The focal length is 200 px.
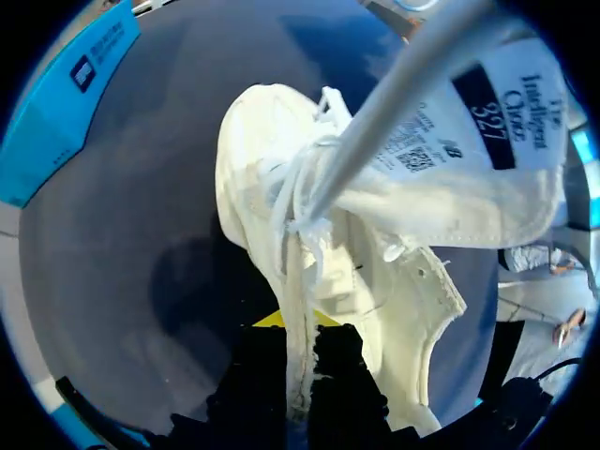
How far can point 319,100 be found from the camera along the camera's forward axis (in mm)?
189

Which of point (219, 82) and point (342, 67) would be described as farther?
point (342, 67)

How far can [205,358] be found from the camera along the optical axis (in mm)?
137

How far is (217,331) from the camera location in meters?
0.144

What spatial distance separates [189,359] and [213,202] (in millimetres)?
147

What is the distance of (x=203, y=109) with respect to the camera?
16.5cm

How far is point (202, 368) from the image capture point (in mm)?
134

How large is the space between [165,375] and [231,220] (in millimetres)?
175

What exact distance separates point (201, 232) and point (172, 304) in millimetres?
70

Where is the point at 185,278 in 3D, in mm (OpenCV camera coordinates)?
(-95, 42, 145)

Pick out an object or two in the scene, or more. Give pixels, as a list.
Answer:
- shoe (254, 187)

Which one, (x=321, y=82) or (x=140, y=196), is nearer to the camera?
(x=140, y=196)

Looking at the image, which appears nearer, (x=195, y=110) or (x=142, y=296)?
(x=142, y=296)

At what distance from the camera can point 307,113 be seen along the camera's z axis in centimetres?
17.2

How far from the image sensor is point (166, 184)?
0.150 meters

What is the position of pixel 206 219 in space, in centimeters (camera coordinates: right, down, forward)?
(-7.7, -0.8, 15.4)

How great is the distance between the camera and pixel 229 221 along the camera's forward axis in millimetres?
144
